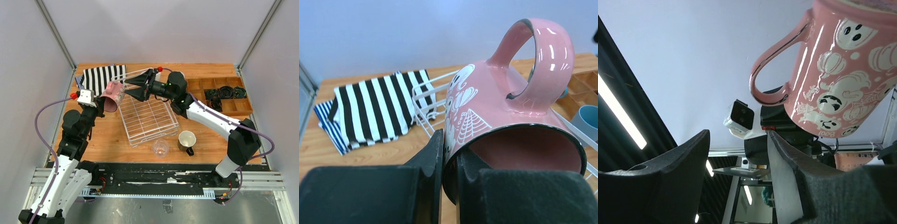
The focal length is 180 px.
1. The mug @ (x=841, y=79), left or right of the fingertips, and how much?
Right by 8.3 centimetres
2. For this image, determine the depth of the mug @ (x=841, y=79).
14.6 centimetres
